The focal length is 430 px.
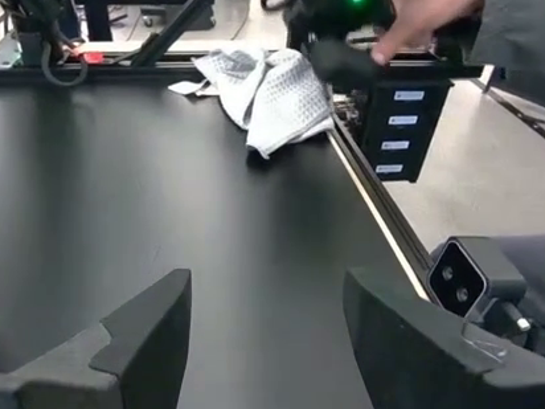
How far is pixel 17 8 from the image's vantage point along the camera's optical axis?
503 mm

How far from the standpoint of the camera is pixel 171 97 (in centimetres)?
54.1

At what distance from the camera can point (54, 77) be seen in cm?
55.0

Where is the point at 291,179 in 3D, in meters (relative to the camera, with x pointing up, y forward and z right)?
(0.024, 0.423, 0.018)

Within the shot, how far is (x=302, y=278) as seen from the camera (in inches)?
12.67

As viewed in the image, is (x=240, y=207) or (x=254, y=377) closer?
(x=254, y=377)

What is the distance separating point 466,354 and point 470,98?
3.089 meters

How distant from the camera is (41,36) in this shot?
533 mm

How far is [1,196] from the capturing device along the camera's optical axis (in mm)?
356

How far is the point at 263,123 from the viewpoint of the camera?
462 mm

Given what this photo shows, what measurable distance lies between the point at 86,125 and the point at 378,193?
32.4cm

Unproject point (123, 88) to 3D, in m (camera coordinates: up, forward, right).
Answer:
(0.154, 0.549, -0.196)

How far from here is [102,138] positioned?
0.449m

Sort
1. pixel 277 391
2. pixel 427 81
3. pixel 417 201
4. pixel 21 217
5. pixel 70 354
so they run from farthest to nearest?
pixel 417 201 > pixel 427 81 > pixel 21 217 > pixel 277 391 > pixel 70 354

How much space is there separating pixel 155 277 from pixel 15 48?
19.14 inches

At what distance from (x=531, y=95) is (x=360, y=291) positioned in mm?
3221

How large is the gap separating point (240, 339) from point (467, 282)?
0.474 feet

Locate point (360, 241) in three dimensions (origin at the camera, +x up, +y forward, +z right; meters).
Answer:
(-0.031, 0.361, 0.071)

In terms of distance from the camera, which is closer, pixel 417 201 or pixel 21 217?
pixel 21 217

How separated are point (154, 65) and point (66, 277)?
383 mm

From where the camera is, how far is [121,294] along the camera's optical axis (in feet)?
0.950

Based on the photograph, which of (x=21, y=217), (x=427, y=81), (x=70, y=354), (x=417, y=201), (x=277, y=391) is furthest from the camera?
(x=417, y=201)
